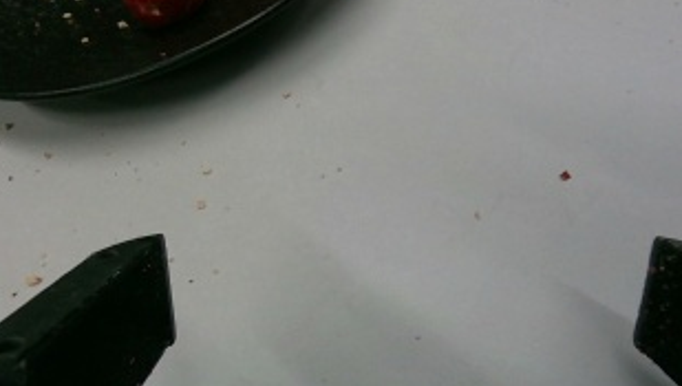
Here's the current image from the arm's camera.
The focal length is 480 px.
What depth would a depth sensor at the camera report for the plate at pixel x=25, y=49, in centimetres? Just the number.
20.4
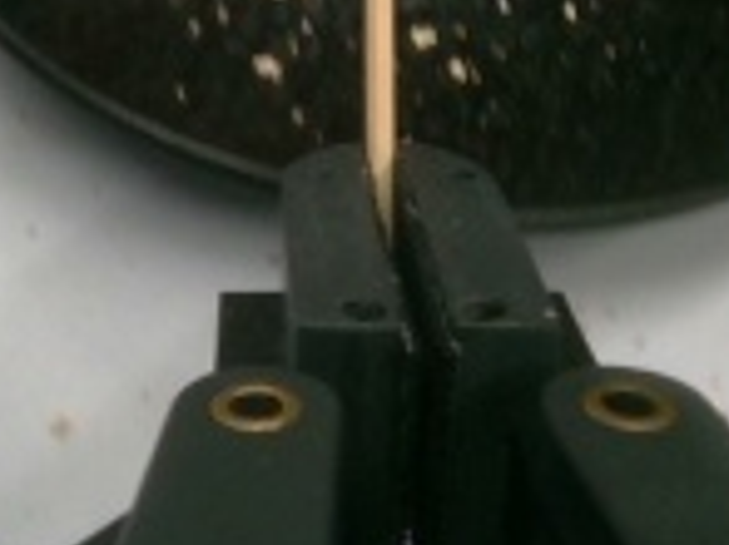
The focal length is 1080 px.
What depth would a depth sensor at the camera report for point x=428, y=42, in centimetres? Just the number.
20.1
